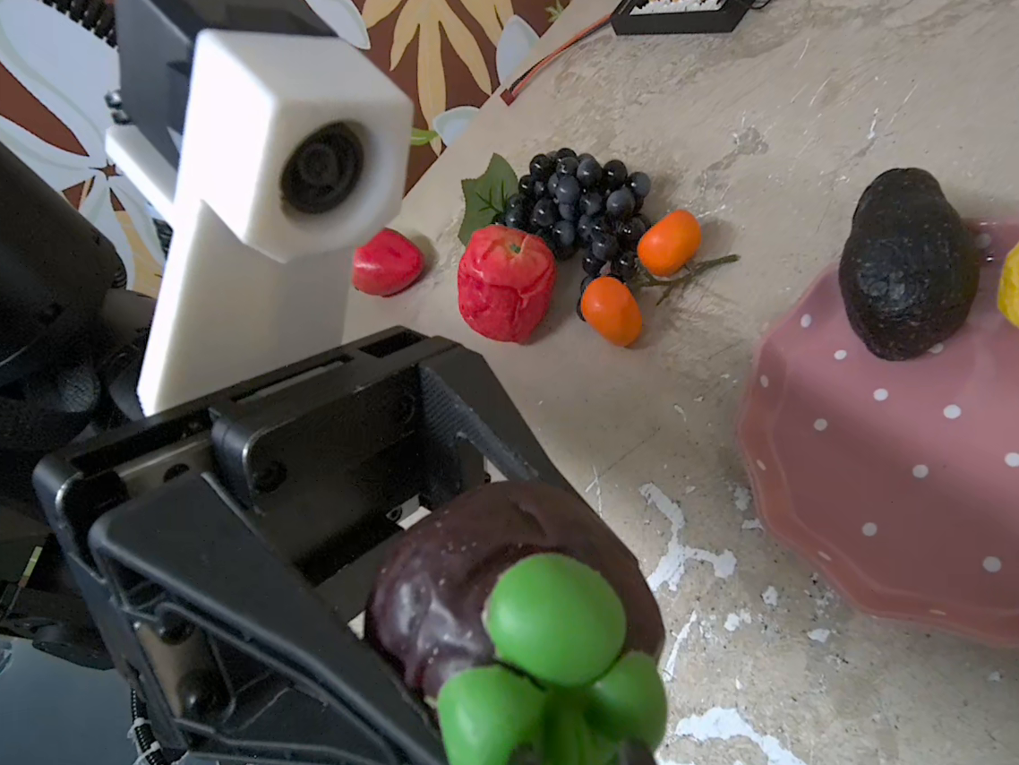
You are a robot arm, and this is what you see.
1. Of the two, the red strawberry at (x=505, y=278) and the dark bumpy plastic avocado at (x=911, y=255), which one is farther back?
red strawberry
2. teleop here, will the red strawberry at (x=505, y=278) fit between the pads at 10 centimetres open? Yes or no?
yes
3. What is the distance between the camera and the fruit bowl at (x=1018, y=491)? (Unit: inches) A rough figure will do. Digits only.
10
